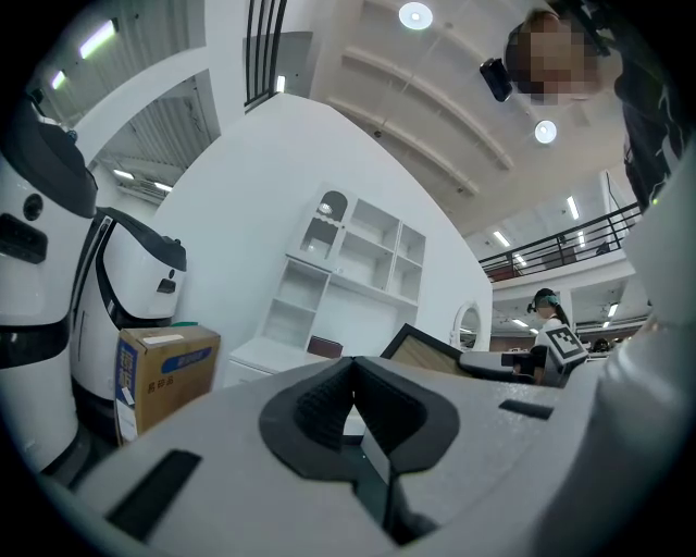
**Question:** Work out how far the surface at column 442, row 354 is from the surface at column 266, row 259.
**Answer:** 121.5 centimeters

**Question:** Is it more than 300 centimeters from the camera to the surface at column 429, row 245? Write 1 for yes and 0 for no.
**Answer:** 0

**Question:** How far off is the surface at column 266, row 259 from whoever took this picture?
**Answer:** 114.3 centimeters

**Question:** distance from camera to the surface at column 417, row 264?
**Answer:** 127.5 centimeters

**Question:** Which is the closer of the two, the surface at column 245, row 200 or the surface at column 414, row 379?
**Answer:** the surface at column 414, row 379

